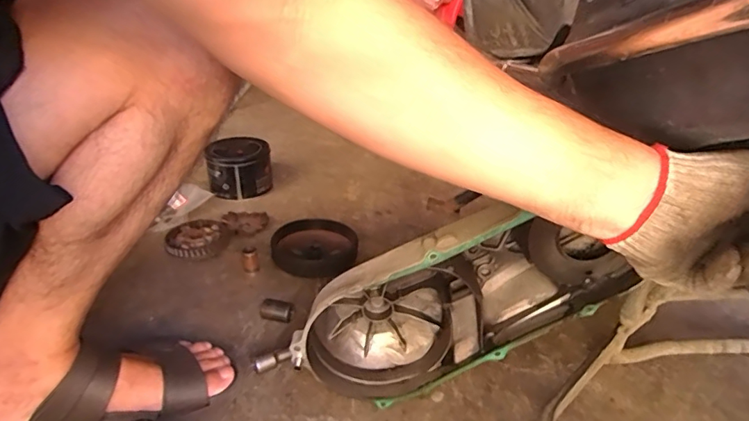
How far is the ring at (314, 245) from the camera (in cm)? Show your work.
Opposite edges: (270, 245), (358, 245)
Real span ≈ 14.1 cm
Span in pixels = 358 - 270 = 88 px
Focal length ≈ 470 px
Depth = focal length × real span / span in pixels = 470 × 14.1 / 88 = 75.3 cm
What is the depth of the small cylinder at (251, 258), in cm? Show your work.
Opposite edges: (249, 246), (251, 273)
Real span ≈ 4.1 cm
Span in pixels = √((251 - 249)² + (273 - 246)²) = 27 px
Depth = focal length × real span / span in pixels = 470 × 4.1 / 27 = 71.4 cm
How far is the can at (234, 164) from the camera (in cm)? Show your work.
Opposite edges: (206, 168), (272, 168)
Real span ≈ 13.3 cm
Span in pixels = 272 - 206 = 66 px
Depth = focal length × real span / span in pixels = 470 × 13.3 / 66 = 94.7 cm
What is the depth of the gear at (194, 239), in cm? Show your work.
Opposite edges: (164, 247), (231, 234)
Real span ≈ 11.4 cm
Span in pixels = √((231 - 164)² + (247 - 234)²) = 68 px
Depth = focal length × real span / span in pixels = 470 × 11.4 / 68 = 78.8 cm
